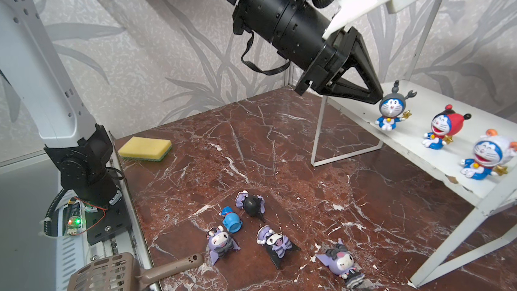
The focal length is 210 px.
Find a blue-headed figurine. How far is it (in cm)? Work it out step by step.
Location: (392, 106)
Edges: (382, 99), (408, 117)
Size in the image = sqrt((408 - 382)^2 + (117 - 99)^2) = 32 px
Actual size ≈ 4.0 cm
Depth = focal length * actual size / size in the image = 210 * 4.0 / 32 = 26.2 cm
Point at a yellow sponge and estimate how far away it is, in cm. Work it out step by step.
Location: (146, 149)
Edges: (122, 146), (168, 151)
Size in the image = sqrt((168 - 122)^2 + (151 - 146)^2) = 46 px
Actual size ≈ 12.6 cm
Depth = focal length * actual size / size in the image = 210 * 12.6 / 46 = 57.5 cm
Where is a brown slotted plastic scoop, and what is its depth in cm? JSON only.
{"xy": [102, 286], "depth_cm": 30.1}
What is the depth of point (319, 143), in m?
0.591
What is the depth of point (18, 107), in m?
0.536
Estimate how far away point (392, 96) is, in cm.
26.8
